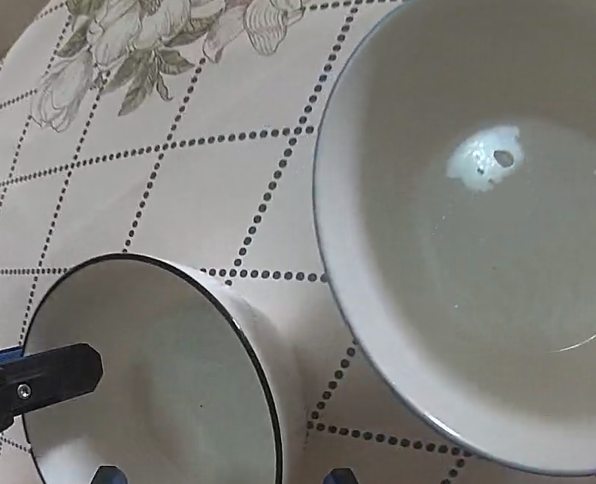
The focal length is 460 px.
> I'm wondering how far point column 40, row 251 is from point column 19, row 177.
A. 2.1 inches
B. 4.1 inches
A.
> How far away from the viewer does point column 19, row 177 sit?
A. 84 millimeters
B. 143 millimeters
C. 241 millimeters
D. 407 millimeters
C.
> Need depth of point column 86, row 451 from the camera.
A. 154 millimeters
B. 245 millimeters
A.
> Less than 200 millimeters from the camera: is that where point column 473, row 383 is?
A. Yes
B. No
A.
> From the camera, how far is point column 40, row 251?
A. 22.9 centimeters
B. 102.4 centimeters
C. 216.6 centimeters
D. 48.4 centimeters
A.
